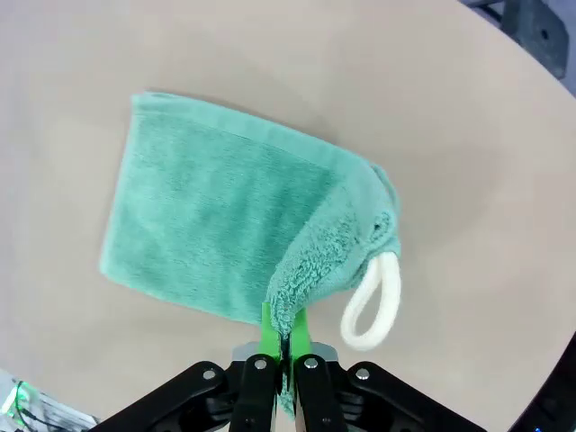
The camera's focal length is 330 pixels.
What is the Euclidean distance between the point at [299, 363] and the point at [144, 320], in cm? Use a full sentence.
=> The Euclidean distance from the point at [299, 363] to the point at [144, 320] measures 24.7 cm.
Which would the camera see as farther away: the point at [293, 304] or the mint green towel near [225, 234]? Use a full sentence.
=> Measured from the camera, the farther of the point at [293, 304] and the mint green towel near [225, 234] is the mint green towel near [225, 234].
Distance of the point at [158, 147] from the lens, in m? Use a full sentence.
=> The point at [158, 147] has a depth from the camera of 0.248 m.
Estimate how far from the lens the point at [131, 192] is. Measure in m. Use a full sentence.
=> The z-distance from the camera to the point at [131, 192] is 0.256 m.
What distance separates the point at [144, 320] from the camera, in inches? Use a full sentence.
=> Seen from the camera, the point at [144, 320] lies at a depth of 11.4 in.
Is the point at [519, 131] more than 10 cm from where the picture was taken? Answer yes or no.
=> Yes.
